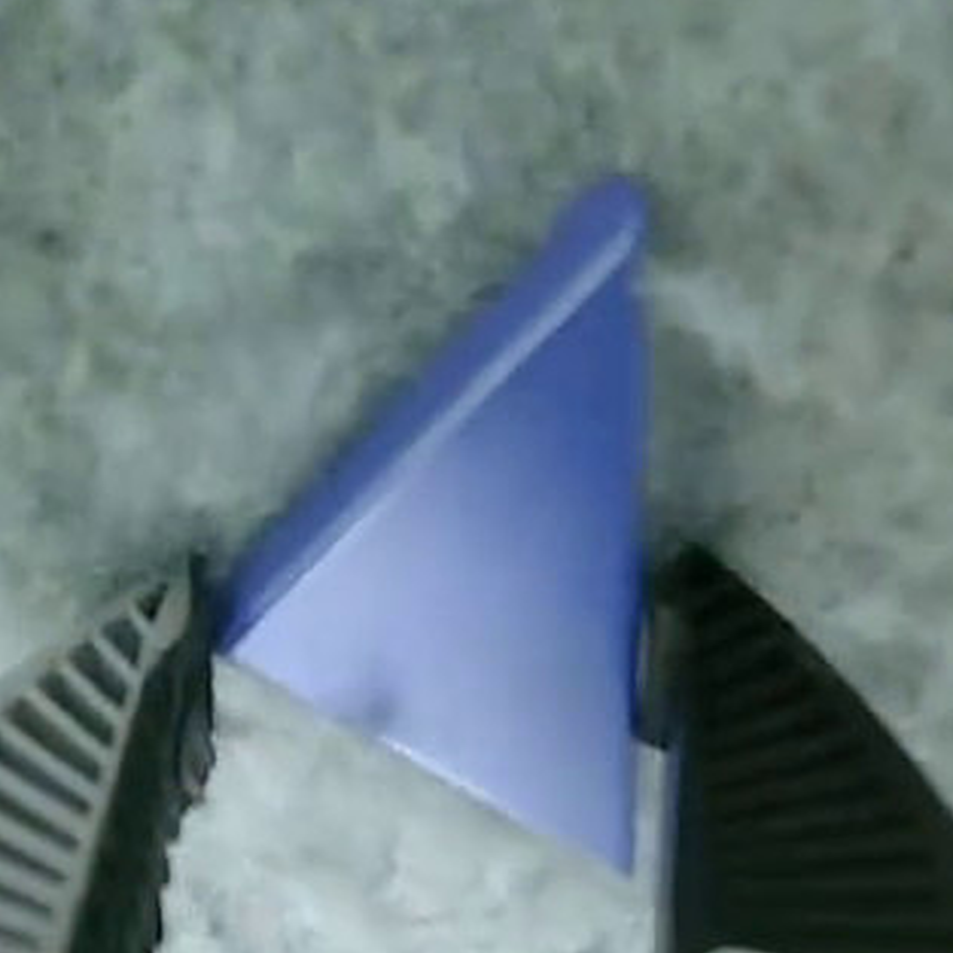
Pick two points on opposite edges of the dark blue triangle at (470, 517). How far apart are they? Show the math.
Actual size: about 2.9 cm
Opposite edges: (286, 510), (645, 524)
Size in pixels = sqrt((645 - 286)^2 + (524 - 510)^2) = 359 px
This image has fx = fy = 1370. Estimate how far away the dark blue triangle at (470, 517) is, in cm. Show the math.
Distance = focal length * actual size / size in pixels = 1370 * 2.9 / 359 = 11.1 cm
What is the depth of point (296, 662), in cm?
11.6
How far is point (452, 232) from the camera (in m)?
0.102
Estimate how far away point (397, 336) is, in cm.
10.6
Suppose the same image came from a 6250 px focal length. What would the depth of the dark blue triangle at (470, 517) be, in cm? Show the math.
Distance = focal length * actual size / size in pixels = 6250 * 2.9 / 359 = 50.5 cm
